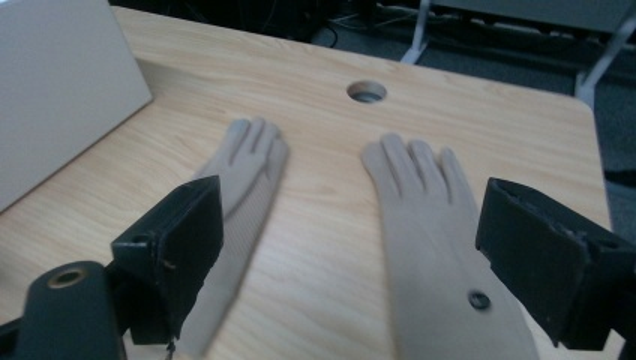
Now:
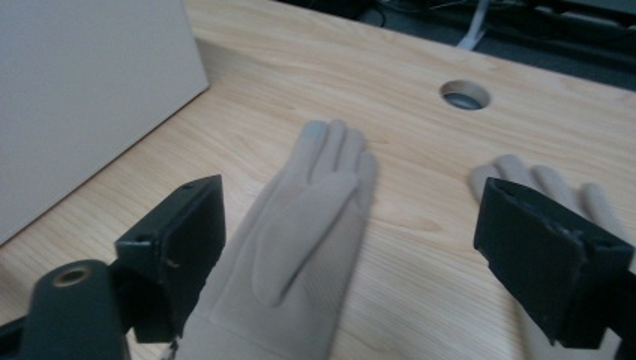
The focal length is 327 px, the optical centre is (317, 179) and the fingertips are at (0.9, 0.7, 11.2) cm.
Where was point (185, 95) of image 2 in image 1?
[131, 107]
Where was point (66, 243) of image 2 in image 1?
[27, 230]
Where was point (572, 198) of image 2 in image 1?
[433, 161]
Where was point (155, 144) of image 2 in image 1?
[105, 148]
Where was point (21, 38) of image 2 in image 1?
out of view
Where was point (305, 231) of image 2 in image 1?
[225, 199]
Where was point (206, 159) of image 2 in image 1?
[149, 156]
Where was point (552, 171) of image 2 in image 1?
[421, 142]
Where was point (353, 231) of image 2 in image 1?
[264, 197]
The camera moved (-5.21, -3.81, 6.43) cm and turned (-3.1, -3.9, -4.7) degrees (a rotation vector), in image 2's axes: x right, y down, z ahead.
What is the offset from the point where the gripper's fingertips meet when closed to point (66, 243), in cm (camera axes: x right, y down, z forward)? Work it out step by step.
In image 1: (27, 230)
Lens distortion: small
Without the rotation = (27, 230) rotated by (3.1, 3.9, 4.7) degrees = (64, 188)
Parallax in y = 188 - 243 = -55 px
Pixels from centre = 188 - 179 = 9 px
Depth = (focal length * move down - pixels from centre * move ahead) / parallax = (327 * (-3.81) - 9 * 6.43) / (-55) = (-1245.87 - 57.87) / (-55) = -1303.74 / (-55) = 23.7 cm
Right of the camera = (x - centre x) * depth / focal length = (66 - 317) * 23.7 / 327 = -18.2 cm
Down from the camera = (y - centre y) * depth / focal length = (243 - 179) * 23.7 / 327 = 4.6 cm
From the fingertips = (right, down, depth) - fingertips = (-18.2, 4.6, 23.7) - (0.9, 0.7, 11.2) = (-19.1, 3.9, 12.5) cm
Is that point where the fingertips would close? no
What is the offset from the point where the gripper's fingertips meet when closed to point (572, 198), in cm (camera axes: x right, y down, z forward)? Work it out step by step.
In image 1: (433, 161)
Lens distortion: small
Without the rotation = (433, 161) rotated by (3.1, 3.9, 4.7) degrees = (461, 153)
Parallax in x = 461 - 572 = -111 px
Pixels from centre = 461 - 317 = 144 px
Depth = (focal length * move right - pixels from centre * move ahead) / parallax = (327 * (-5.21) - 144 * 6.43) / (-111) = (-1703.67 - 925.92) / (-111) = -2629.59 / (-111) = 23.7 cm
Right of the camera ≈ 18.7 cm
Down from the camera ≈ 1.4 cm
From the fingertips = (right, down, depth) - fingertips = (18.7, 1.4, 23.7) - (0.9, 0.7, 11.2) = (17.8, 0.7, 12.5) cm
Is that point where the fingertips would close? no
